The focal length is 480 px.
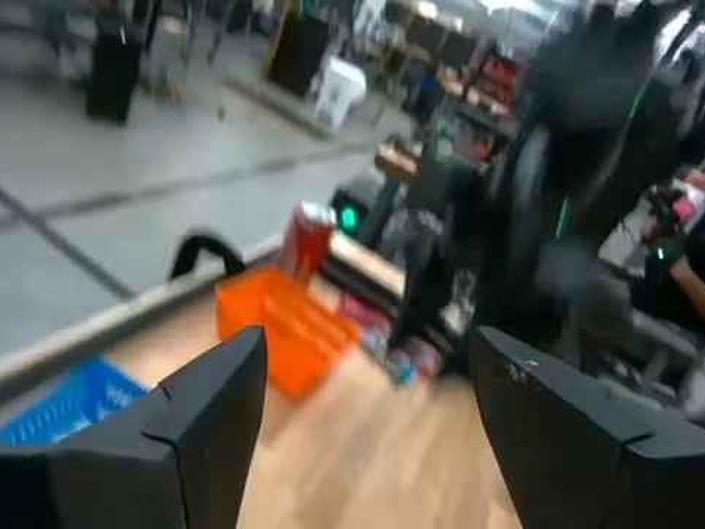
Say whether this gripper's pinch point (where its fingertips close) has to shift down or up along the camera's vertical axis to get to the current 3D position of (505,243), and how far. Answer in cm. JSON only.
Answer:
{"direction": "up", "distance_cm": 3.4}

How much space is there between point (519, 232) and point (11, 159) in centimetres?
270.2

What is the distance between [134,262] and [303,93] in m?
4.074

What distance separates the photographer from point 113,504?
0.144 ft

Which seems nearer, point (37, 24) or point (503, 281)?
point (503, 281)

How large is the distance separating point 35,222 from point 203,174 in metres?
1.263

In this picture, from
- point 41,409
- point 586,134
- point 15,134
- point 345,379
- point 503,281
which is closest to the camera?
point 586,134

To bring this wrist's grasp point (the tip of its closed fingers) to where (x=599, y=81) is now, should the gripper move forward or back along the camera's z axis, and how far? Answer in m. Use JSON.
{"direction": "forward", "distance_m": 0.147}

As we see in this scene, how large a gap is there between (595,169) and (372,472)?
0.355 metres

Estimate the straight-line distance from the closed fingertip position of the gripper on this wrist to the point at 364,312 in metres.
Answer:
0.627

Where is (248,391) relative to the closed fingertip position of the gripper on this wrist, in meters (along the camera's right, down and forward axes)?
(-0.024, 0.004, -0.023)

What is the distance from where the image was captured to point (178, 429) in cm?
6.1

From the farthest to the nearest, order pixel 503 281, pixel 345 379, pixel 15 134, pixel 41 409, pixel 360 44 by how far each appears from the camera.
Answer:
pixel 360 44 → pixel 15 134 → pixel 345 379 → pixel 41 409 → pixel 503 281

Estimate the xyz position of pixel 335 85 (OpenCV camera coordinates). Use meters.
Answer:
(-0.196, -1.995, 5.323)

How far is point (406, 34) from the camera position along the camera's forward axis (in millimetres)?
5238

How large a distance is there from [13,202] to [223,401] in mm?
2433

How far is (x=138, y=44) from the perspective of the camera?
2993 millimetres

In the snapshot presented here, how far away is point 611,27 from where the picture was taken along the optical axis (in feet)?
0.882

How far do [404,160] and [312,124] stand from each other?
369.8cm

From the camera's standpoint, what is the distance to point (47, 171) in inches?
91.27

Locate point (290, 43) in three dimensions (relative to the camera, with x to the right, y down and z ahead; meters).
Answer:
(-0.700, -2.459, 5.266)

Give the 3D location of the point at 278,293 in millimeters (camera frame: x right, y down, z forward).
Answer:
(-98, 37, 619)

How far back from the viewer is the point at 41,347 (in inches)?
16.72

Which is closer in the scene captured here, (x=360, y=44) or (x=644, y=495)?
(x=644, y=495)

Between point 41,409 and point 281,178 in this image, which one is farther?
point 281,178

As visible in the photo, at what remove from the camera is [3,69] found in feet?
10.062

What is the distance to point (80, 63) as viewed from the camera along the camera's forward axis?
11.569 feet
